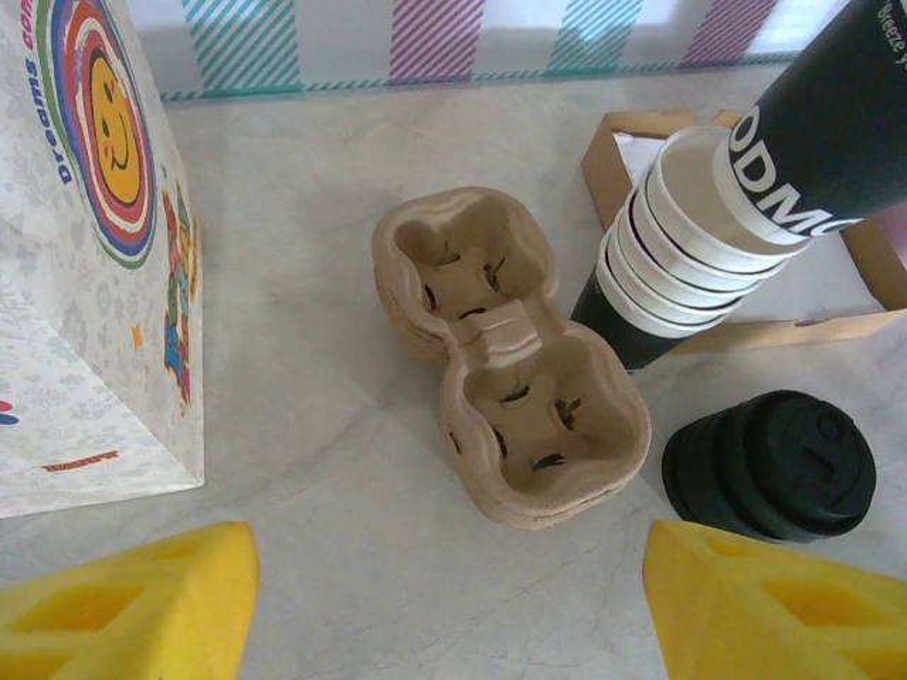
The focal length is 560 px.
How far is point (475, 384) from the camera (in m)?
0.330
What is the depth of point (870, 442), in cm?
43.3
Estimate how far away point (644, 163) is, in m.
0.487
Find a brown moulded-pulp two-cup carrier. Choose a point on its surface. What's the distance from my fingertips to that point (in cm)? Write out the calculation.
Where the fingertips would meet: at (450, 552), depth ≈ 9.3 cm
Brown moulded-pulp two-cup carrier: at (503, 367), depth ≈ 33.0 cm
Ahead = object depth − fingertip depth = 33.0 − 9.3 = 23.7 cm
Right of the fingertips ≈ 3.4 cm
Down from the fingertips ≈ -2.0 cm
Total distance = √(ahead² + right² + down²) = √(23.7² + 3.4² + (-2.0)²) = 24.0 cm
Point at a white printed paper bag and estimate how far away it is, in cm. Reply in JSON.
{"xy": [87, 255], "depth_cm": 19.3}
